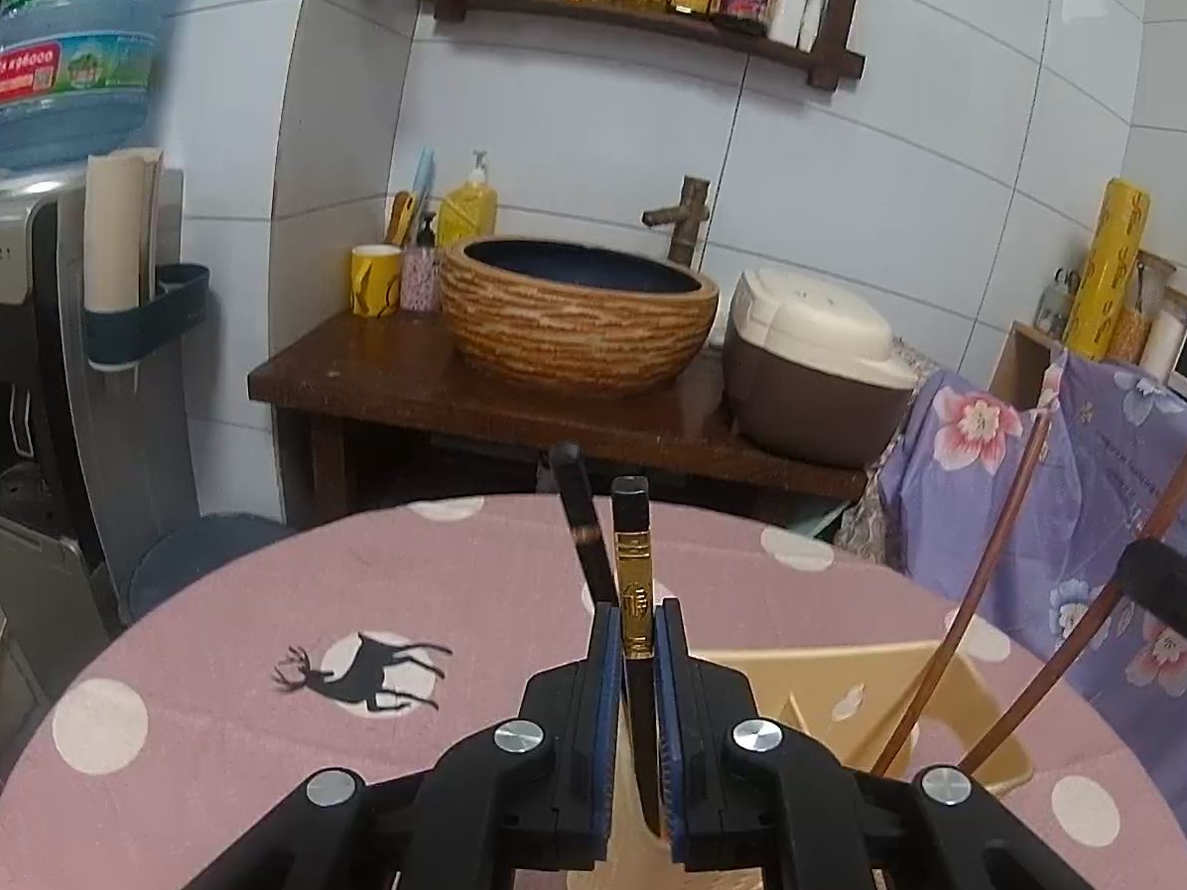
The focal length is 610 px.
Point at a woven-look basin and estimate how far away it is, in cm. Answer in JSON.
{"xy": [577, 315], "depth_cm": 66.4}
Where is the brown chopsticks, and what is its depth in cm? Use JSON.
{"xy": [983, 582], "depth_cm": 21.0}
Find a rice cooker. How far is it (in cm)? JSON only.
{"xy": [804, 364], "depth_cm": 63.8}
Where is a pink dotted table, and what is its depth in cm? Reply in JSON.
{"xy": [239, 741], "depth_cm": 25.5}
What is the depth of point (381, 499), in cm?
87.3
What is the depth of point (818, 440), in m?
0.693
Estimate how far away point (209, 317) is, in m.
0.668
